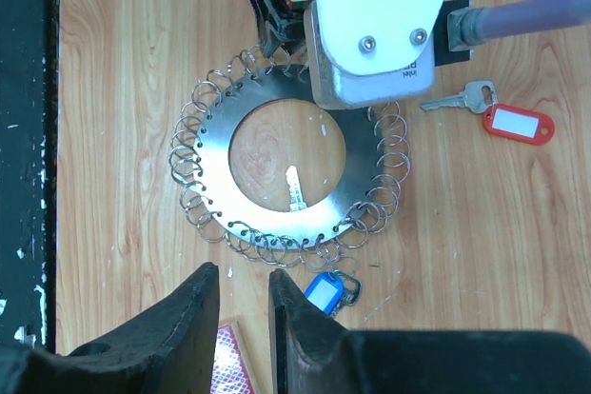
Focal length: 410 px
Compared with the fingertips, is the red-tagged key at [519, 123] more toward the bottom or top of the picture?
Top
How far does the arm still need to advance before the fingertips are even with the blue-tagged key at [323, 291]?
2.6 inches
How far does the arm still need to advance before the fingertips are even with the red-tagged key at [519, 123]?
6.1 inches
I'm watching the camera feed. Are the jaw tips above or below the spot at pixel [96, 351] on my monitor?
Above
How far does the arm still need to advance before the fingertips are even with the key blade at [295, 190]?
5.1 inches
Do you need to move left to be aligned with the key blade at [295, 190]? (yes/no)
No
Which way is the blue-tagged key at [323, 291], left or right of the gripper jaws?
Right
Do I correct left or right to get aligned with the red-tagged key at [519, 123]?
Right
